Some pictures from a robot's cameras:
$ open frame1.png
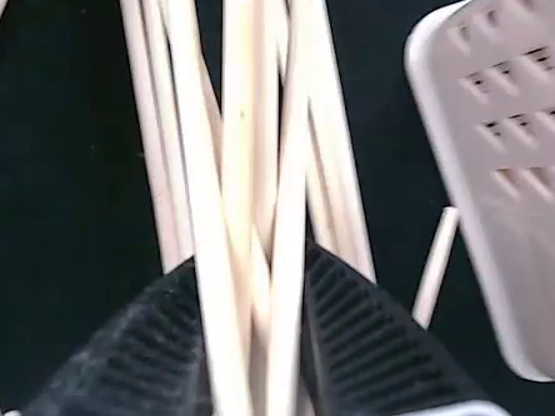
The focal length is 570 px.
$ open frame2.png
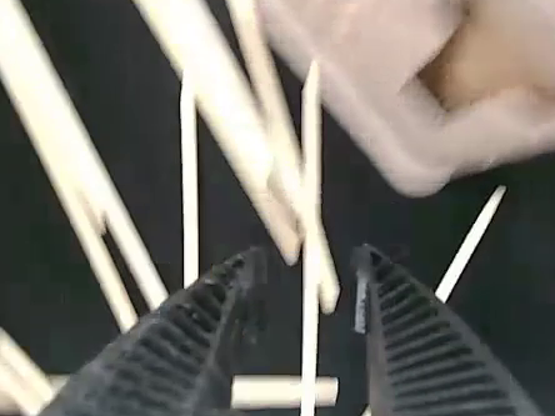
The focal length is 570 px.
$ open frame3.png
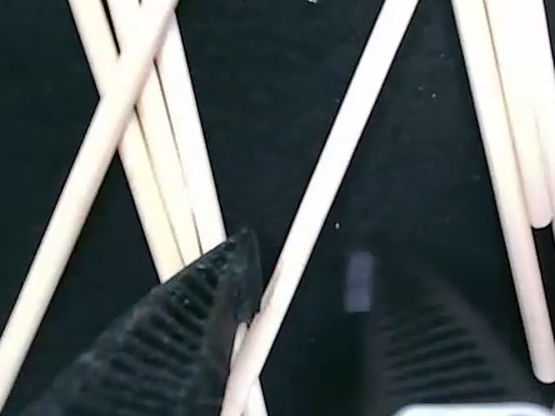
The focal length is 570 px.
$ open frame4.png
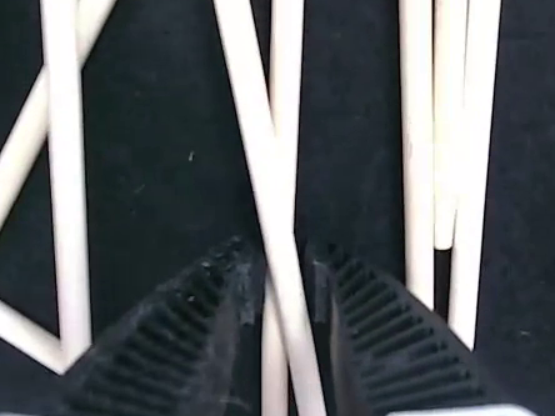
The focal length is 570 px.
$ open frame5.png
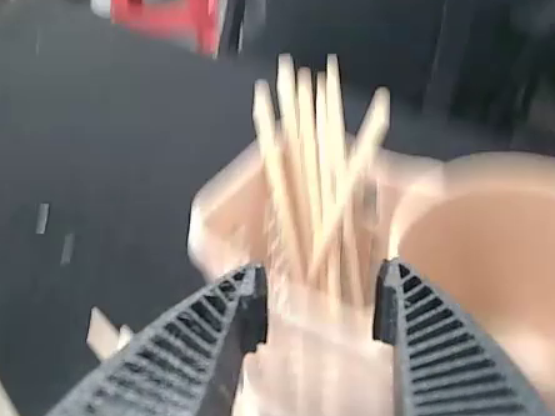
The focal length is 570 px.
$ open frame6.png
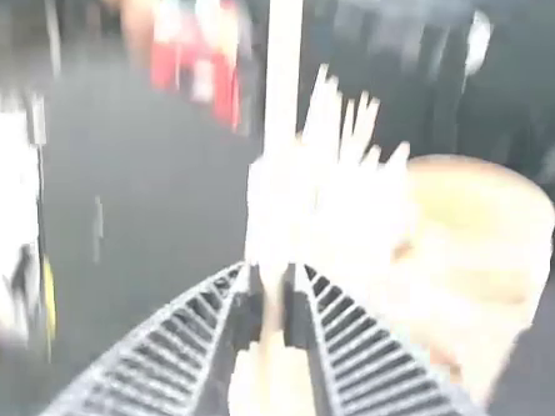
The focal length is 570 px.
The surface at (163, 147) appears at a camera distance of 58.6 cm.
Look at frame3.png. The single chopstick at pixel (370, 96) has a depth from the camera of 11.6 cm.
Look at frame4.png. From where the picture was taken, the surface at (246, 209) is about 11.6 cm away.
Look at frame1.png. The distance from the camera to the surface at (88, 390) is 8.8 cm.
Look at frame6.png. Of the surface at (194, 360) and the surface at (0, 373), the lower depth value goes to the surface at (194, 360).
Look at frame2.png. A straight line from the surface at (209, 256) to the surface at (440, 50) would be 12.6 cm long.
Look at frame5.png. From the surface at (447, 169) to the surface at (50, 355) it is 28.6 cm.
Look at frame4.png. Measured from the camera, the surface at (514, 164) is 11.2 cm away.
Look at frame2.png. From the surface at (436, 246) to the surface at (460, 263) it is 1.4 cm.
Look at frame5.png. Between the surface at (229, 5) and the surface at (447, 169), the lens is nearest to the surface at (447, 169).
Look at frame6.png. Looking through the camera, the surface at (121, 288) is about 42.6 cm away.
